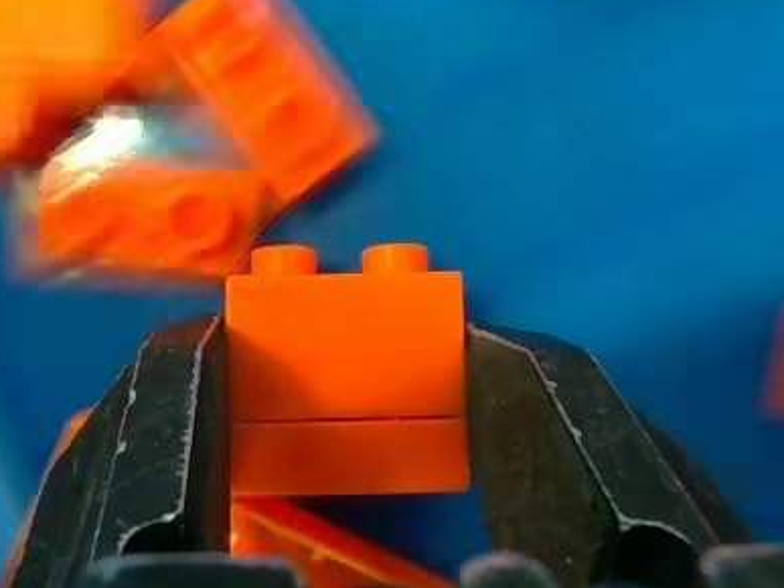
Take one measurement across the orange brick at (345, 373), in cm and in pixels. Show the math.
True size ≈ 2.9 cm
Edge pixels: (344, 275), (348, 494)
Size in the image = √((348 − 344)² + (494 − 275)²) = 219 px
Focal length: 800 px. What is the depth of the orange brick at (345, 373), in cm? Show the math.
Depth = focal length × true size / size in the image = 800 × 2.9 / 219 = 10.6 cm
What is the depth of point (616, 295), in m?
0.119
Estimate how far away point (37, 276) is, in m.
0.124
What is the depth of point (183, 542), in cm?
6.4
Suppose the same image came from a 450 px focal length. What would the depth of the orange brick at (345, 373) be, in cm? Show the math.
Depth = focal length × true size / size in the image = 450 × 2.9 / 219 = 6.0 cm
